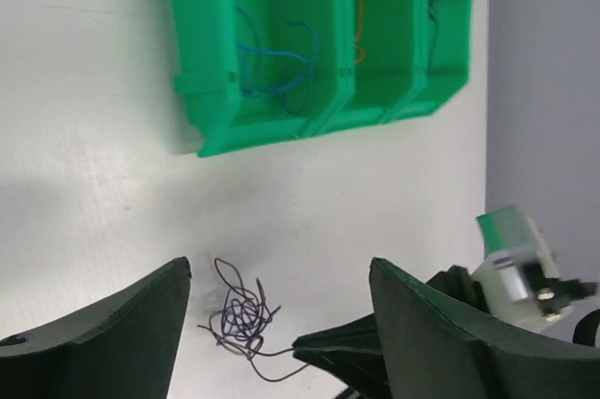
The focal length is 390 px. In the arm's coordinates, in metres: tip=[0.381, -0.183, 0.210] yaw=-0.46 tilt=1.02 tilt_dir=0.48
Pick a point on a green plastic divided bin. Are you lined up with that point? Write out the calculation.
Green plastic divided bin: pixel (202, 5)
Spot straight below the gripper: (100, 221)
Offset right in the image: about 0.052 m
Offset up in the image: about 0.146 m
Image right, in the arm's axes = (cos(yaw), sin(yaw)) = (cos(-0.46), sin(-0.46)) = (0.896, -0.444)
Image up, in the arm's axes = (-sin(yaw), cos(yaw)) = (0.444, 0.896)
Move = offset right * image right + offset up * image up = 0.052 * (0.896, -0.444) + 0.146 * (0.444, 0.896) = (0.111, 0.108) m
New position = tip + move = (0.381, -0.183) + (0.111, 0.108) = (0.492, -0.075) m
Length of the move = sqrt(0.111^2 + 0.108^2) = 0.155 m
Lined up (within 0.02 m)? 0.155 >= 0.02, so no
